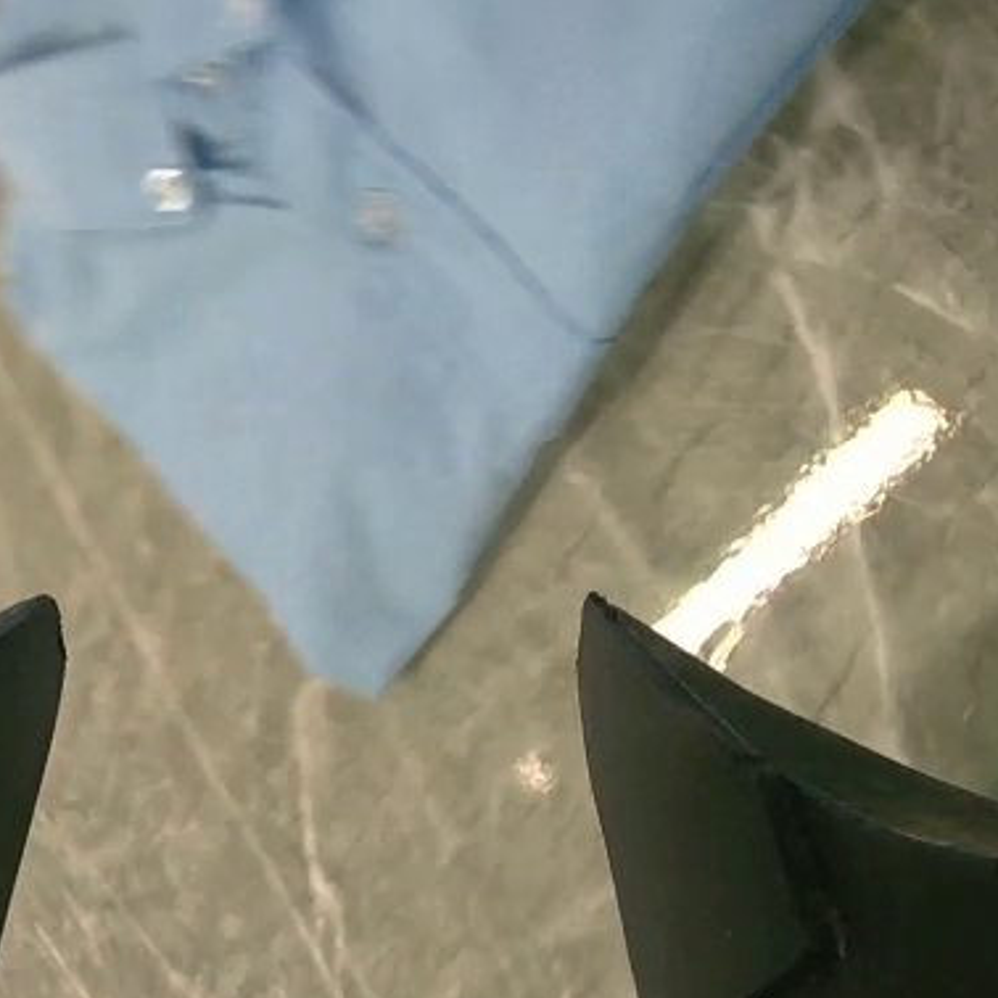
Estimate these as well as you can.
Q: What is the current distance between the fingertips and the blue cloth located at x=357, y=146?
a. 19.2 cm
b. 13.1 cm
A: b.
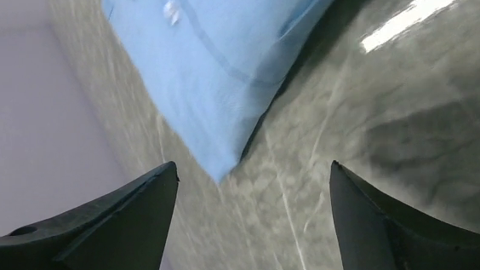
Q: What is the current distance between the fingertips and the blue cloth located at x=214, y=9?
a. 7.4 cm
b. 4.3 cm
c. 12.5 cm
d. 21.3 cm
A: a.
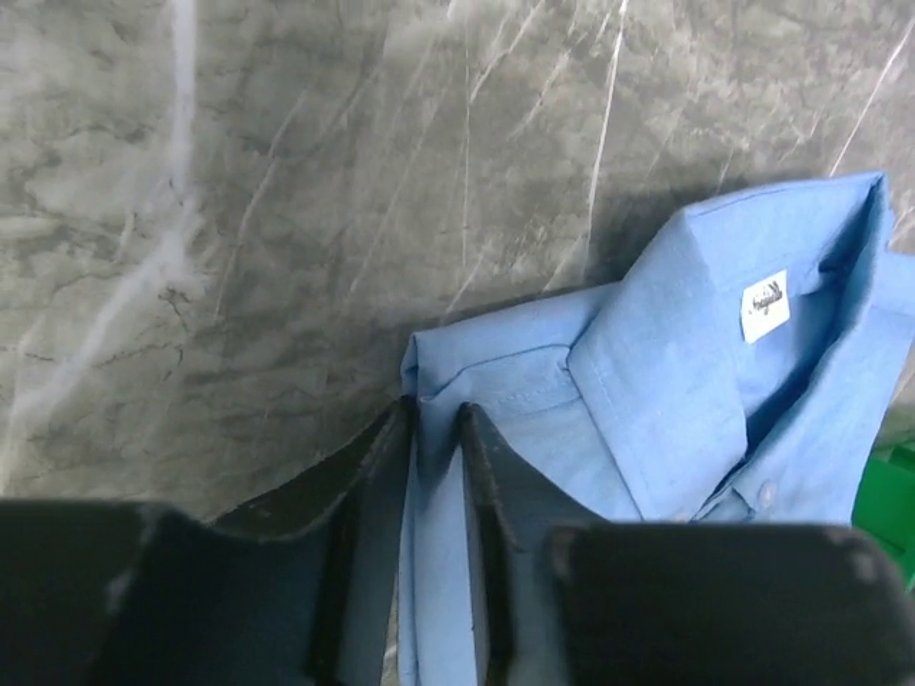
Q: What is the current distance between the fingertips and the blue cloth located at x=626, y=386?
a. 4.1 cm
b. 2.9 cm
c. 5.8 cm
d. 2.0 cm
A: c.
